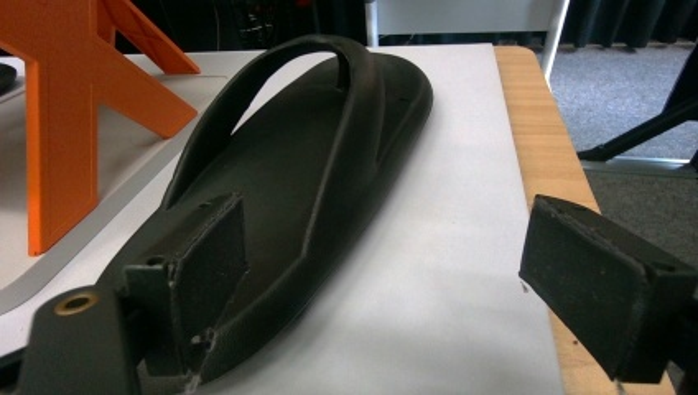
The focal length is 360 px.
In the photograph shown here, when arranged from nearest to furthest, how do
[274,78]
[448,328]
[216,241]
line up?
[216,241] < [448,328] < [274,78]

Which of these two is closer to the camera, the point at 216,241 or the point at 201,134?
the point at 216,241

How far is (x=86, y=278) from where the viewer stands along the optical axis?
0.576 ft

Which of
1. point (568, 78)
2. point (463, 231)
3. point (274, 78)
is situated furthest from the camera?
point (568, 78)

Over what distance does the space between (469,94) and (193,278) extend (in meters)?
0.272

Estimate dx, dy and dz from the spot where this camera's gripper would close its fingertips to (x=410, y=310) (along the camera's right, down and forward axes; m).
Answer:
(0.017, 0.040, 0.036)

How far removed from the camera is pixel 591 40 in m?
1.682

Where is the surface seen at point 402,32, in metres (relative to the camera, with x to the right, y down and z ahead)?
(0.218, -0.663, 1.433)

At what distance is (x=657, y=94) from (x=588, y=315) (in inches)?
69.65

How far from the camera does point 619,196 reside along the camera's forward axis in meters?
1.013

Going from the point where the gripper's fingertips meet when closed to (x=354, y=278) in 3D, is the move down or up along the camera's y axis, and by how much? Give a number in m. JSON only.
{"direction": "down", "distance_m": 0.031}

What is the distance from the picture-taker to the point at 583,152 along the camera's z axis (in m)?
1.120

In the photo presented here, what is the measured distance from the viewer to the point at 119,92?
209 mm

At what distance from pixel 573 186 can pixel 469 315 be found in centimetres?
12.9

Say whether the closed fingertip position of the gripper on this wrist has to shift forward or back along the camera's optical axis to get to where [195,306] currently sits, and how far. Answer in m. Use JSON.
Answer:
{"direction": "back", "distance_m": 0.042}

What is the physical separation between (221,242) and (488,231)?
0.137 metres

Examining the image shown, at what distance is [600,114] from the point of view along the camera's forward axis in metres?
1.294

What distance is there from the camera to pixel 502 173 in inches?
8.25

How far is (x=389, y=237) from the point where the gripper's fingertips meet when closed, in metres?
0.070

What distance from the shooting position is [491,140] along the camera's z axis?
23.7cm

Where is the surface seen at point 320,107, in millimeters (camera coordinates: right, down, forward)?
(-20, -63, 251)

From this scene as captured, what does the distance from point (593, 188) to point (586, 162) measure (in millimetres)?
119

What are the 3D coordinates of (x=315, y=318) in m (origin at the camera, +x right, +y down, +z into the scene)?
(-0.014, 0.051, 0.149)

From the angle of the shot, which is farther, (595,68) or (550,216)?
(595,68)

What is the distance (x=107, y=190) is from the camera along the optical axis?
8.41 inches

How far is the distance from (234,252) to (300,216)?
0.076 metres

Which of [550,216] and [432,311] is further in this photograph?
[432,311]
